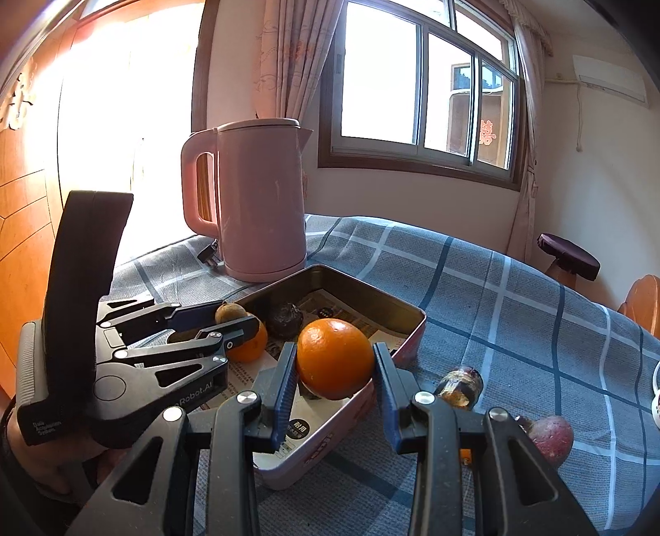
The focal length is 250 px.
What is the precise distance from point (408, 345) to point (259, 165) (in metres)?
0.276

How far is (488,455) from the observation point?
0.162ft

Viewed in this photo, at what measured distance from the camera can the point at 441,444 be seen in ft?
0.174

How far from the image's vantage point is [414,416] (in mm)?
70

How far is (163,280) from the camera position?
33.2 cm

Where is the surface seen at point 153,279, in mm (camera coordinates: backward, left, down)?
(-327, 282, -7)

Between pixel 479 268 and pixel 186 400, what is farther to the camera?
pixel 479 268

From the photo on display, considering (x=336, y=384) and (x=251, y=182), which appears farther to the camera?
(x=251, y=182)

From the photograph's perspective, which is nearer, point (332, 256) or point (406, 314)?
point (406, 314)

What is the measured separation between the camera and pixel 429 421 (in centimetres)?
6.3

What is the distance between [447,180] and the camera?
1356 mm

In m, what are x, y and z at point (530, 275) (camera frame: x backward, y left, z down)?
(-0.298, -0.300, -0.013)

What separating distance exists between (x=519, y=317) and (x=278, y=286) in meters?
0.328

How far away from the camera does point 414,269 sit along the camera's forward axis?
0.375 m

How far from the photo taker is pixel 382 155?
1.173 meters

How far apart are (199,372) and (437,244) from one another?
1.238 ft

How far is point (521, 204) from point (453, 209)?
0.939 metres
